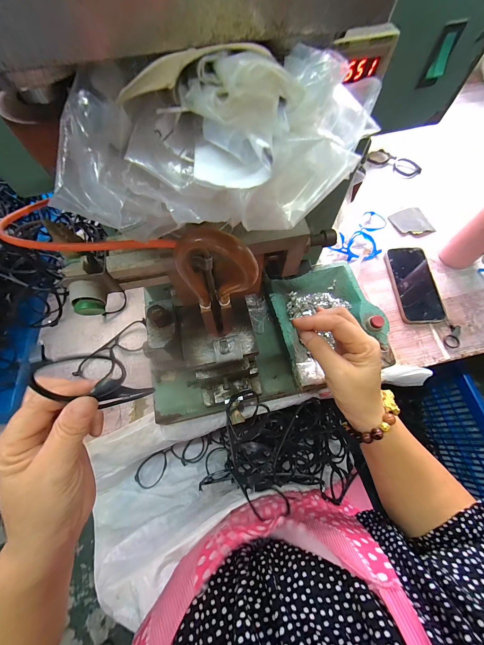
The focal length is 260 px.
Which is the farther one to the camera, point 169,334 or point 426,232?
point 426,232

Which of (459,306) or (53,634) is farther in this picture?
(459,306)

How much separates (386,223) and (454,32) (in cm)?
44.1

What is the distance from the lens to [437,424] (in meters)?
0.903

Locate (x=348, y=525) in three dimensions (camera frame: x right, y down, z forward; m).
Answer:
(0.116, 0.221, 0.281)

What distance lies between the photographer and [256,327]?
425 millimetres

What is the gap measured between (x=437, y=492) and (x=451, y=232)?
0.503 m

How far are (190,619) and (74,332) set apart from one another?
43.6 centimetres

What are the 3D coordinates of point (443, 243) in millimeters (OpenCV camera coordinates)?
(415, -163, 534)

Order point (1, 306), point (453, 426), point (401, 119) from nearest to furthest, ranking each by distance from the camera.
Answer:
point (401, 119) < point (1, 306) < point (453, 426)

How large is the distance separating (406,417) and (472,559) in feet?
2.704

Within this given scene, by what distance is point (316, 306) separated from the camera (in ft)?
1.369

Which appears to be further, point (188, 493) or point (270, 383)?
point (188, 493)

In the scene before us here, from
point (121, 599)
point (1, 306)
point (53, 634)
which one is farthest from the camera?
point (1, 306)

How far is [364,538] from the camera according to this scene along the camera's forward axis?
0.852ft

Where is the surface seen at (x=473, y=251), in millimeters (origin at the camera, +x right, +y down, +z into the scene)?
(433, -133, 486)

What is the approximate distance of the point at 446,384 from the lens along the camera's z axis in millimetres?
833

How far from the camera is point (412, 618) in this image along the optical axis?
18.5 cm

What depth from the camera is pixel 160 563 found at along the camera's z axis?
33.1 centimetres

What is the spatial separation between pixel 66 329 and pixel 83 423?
351mm

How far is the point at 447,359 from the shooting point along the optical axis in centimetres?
44.9

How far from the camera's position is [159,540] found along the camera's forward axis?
39.9cm

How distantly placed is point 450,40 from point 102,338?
20.88 inches
